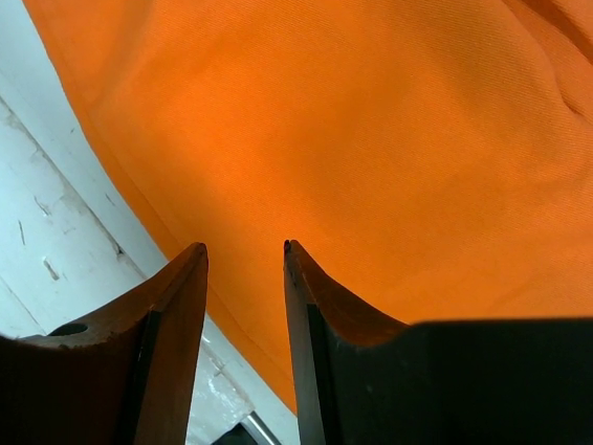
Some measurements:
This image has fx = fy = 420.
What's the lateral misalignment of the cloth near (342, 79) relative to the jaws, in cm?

5.5 centimeters to the right, more or less.

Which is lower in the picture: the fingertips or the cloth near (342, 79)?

The fingertips are lower in the picture.

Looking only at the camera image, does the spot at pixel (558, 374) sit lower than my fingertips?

Yes.

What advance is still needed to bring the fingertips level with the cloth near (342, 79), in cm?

Looks like 13.1 centimeters.

